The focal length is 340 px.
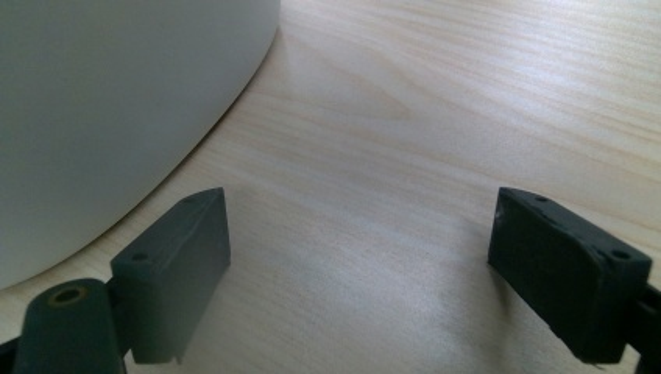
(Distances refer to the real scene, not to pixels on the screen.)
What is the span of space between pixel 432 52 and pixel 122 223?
0.138 meters

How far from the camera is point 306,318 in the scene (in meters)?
0.097

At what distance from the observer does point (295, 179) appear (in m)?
0.118

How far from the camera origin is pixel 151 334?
64mm

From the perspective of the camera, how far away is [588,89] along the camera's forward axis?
13.7 centimetres

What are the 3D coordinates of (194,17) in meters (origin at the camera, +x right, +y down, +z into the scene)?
(-0.041, -0.051, 0.101)

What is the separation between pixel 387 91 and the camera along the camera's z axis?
13.7 cm

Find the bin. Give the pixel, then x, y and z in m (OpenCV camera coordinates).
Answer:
(117, 100), at (-0.058, -0.023, 0.091)

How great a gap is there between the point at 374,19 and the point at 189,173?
109 mm

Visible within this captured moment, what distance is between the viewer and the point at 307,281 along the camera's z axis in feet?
0.335

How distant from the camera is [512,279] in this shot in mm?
82

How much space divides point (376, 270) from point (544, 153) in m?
0.077

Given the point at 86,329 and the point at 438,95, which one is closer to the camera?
the point at 86,329

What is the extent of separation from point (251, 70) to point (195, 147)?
0.039 m

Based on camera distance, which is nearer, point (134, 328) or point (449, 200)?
point (134, 328)

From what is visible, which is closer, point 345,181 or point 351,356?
point 351,356

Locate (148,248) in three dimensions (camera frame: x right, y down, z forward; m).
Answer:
(-0.036, 0.012, 0.067)

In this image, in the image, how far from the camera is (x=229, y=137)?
4.98 inches
